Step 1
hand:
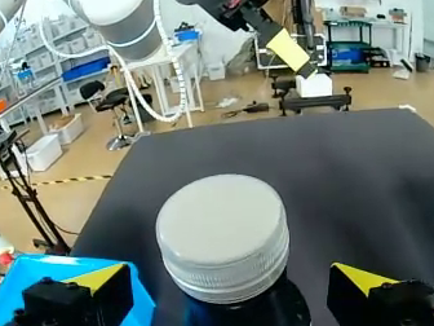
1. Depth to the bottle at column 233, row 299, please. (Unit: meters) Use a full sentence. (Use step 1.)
The bottle at column 233, row 299 is at a depth of 0.07 meters.
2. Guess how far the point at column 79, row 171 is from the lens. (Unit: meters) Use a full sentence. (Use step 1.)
The distance between the lens and the point at column 79, row 171 is 2.22 meters.
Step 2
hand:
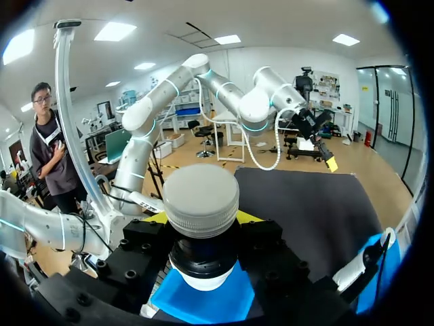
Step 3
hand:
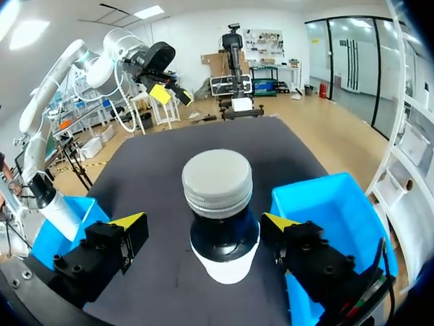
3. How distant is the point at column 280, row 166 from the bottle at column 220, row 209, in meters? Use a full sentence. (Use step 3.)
distance from the bottle at column 220, row 209 to the point at column 280, row 166 is roughly 0.33 meters
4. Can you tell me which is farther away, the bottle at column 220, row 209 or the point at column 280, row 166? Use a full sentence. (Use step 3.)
Between the bottle at column 220, row 209 and the point at column 280, row 166, the object deeper in the scene is the point at column 280, row 166.
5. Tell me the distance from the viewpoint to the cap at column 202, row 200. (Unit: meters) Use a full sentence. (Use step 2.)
Measured from the camera, the cap at column 202, row 200 is 0.07 meters away.
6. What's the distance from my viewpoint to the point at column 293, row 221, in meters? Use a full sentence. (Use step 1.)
The distance from the camera to the point at column 293, row 221 comes out to 0.33 meters.
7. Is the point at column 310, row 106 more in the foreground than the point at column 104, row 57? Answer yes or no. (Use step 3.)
No
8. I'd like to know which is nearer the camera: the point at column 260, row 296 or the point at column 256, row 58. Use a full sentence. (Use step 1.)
Of the point at column 260, row 296 and the point at column 256, row 58, the shallower in depth is the point at column 260, row 296.
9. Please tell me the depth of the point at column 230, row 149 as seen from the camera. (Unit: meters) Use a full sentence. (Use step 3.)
The z-distance from the camera to the point at column 230, row 149 is 0.46 meters.
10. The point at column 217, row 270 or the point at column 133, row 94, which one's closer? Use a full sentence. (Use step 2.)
From the camera's viewpoint, the closer of the point at column 133, row 94 and the point at column 217, row 270 is the point at column 217, row 270.
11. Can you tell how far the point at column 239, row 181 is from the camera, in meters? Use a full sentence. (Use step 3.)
The estimated depth of the point at column 239, row 181 from the camera is 0.08 meters.
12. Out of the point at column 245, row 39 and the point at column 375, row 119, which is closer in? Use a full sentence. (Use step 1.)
Comparing how far the point at column 245, row 39 and the point at column 375, row 119 are from the camera, the nearer is the point at column 375, row 119.
